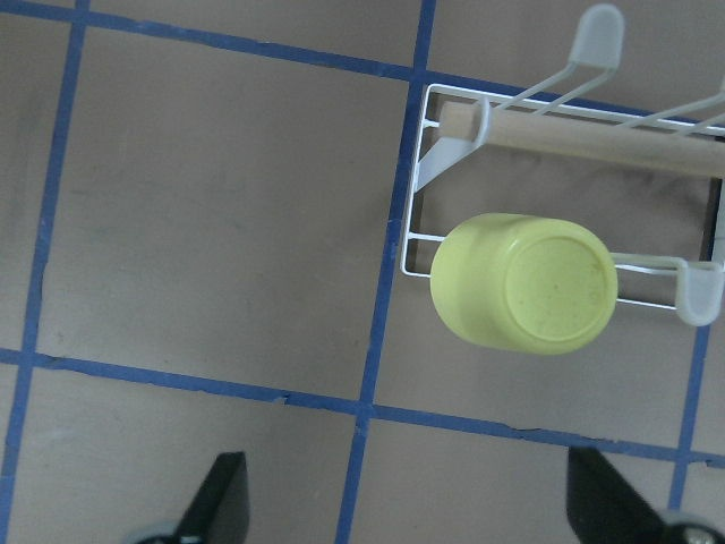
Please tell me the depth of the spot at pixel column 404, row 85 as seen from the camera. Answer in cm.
approximately 37.0 cm
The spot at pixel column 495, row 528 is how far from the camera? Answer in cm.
approximately 38.2 cm
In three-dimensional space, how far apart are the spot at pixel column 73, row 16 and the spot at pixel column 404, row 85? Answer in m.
approximately 0.233 m
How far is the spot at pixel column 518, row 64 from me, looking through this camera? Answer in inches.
approximately 14.7 in
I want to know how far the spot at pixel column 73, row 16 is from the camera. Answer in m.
approximately 0.359 m
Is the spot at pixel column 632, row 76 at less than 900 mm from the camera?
yes
